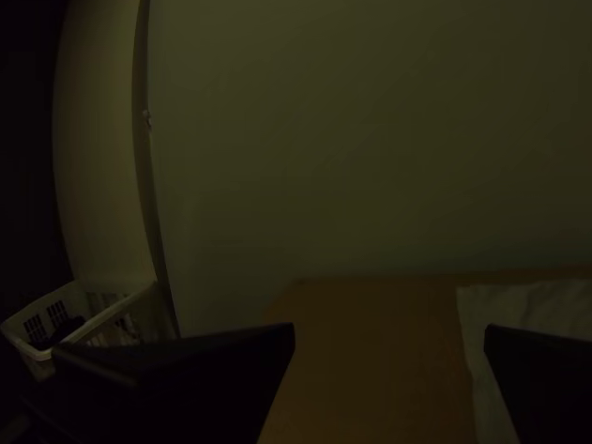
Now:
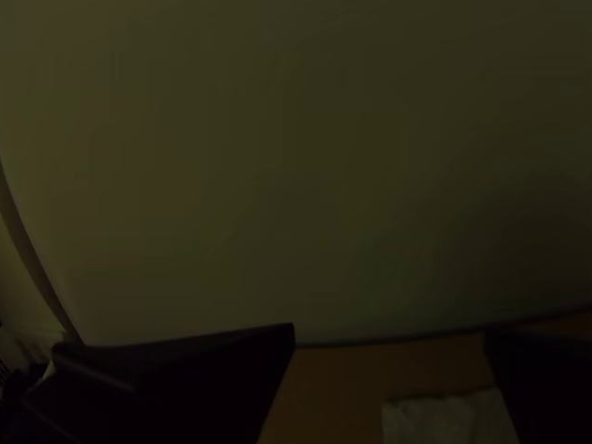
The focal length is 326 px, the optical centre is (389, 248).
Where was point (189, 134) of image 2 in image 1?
[338, 95]
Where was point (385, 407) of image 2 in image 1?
[456, 293]
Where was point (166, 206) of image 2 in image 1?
[311, 140]
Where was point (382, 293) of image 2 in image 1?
[455, 218]
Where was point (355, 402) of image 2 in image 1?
[431, 291]
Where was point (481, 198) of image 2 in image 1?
[518, 147]
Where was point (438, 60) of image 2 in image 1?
[483, 63]
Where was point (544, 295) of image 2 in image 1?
[578, 238]
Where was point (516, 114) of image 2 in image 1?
[532, 94]
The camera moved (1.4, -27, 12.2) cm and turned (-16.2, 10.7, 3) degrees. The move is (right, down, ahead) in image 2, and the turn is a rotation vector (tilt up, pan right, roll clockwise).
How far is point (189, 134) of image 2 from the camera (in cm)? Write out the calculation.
In image 1: (338, 95)
Lens distortion: too large to triangulate
Depth ≈ 26.9 cm
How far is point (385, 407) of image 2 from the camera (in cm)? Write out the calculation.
In image 1: (456, 293)
Lens distortion: too large to triangulate
Depth ≈ 36.6 cm
